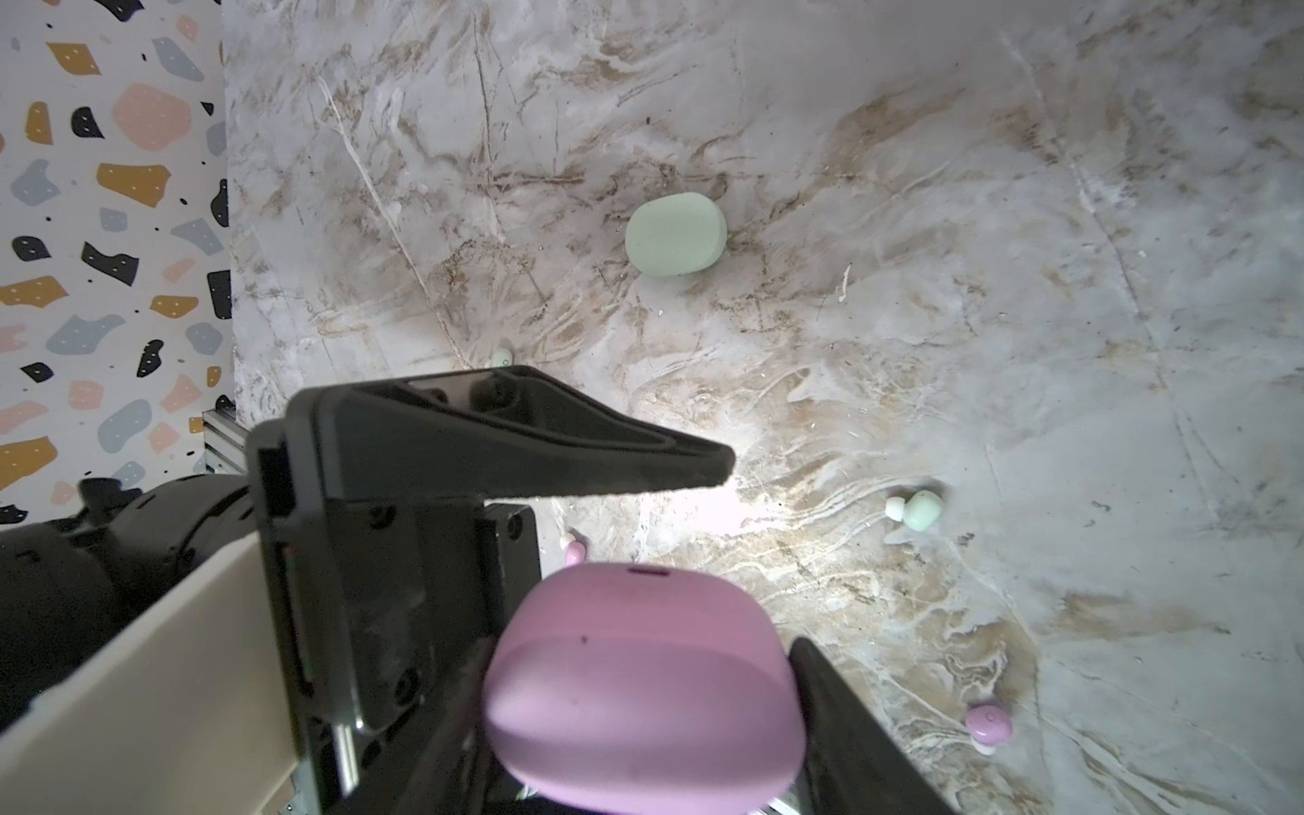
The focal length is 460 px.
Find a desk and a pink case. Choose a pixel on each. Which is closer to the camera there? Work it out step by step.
Desk: at (989, 282), depth: about 22.5 cm
Pink case: at (636, 712), depth: about 7.8 cm
Compare the depths: 7.8 < 22.5
Answer: pink case
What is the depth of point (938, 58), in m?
0.218
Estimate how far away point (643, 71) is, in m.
0.279
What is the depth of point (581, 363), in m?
0.333
